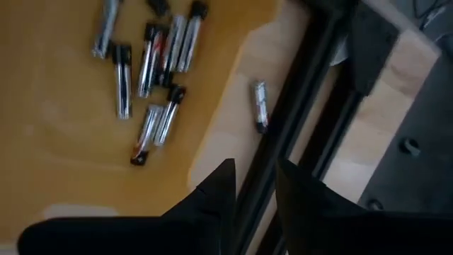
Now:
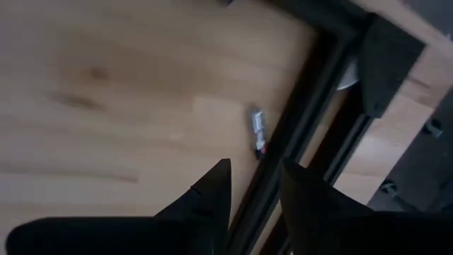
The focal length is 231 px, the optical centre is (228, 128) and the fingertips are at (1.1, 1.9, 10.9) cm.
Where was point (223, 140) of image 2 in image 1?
[228, 112]
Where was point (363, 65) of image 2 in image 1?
[352, 43]
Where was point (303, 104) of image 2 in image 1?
[301, 78]
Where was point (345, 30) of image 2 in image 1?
[335, 8]
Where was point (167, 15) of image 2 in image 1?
out of view
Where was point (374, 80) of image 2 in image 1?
[362, 57]
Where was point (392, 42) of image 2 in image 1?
[374, 23]
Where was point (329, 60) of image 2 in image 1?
[323, 36]
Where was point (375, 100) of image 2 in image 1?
[364, 77]
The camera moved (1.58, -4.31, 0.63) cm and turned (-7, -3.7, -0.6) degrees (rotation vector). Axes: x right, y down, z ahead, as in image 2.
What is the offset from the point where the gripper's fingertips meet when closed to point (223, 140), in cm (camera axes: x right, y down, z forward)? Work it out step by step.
Match in image 1: (228, 112)
Lens distortion: small
With the camera's turn undone = (228, 112) rotated by (7, 3.7, 0.6) degrees = (243, 83)
Parallax in y = 83 - 140 = -57 px
Pixels from centre = 83 - 128 = -45 px
Depth = (focal length * move down - pixels from centre * move ahead) / parallax = (231 * (-4.31) - (-45) * 0.63) / (-57) = (-995.61 - (-28.35)) / (-57) = -967.26 / (-57) = 17.0 cm
Right of the camera = (x - centre x) * depth / focal length = (223 - 228) * 17.0 / 231 = -0.4 cm
Down from the camera = (y - centre y) * depth / focal length = (140 - 128) * 17.0 / 231 = 0.9 cm
From the fingertips = (right, down, depth) - fingertips = (-0.4, 0.9, 17.0) - (1.1, 1.9, 10.9) = (-1.5, -1.0, 6.1) cm
Is that point where the fingertips would close? no
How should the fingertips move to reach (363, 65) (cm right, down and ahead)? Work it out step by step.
Match in image 1: (352, 43)
Lens distortion: small
With the camera's turn undone = (352, 43) rotated by (7, 3.7, 0.6) degrees = (381, 7)
Parallax in y = 7 - 65 = -58 px
Pixels from centre = 7 - 128 = -121 px
Depth = (focal length * move down - pixels from centre * move ahead) / parallax = (231 * (-4.31) - (-121) * 0.63) / (-58) = (-995.61 - (-76.23)) / (-58) = -919.38 / (-58) = 15.9 cm
Right of the camera = (x - centre x) * depth / focal length = (363 - 228) * 15.9 / 231 = 9.3 cm
Down from the camera = (y - centre y) * depth / focal length = (65 - 128) * 15.9 / 231 = -4.3 cm
From the fingertips = (right, down, depth) - fingertips = (9.3, -4.3, 15.9) - (1.1, 1.9, 10.9) = (8.2, -6.2, 5.0) cm
Is that point where the fingertips would close? no
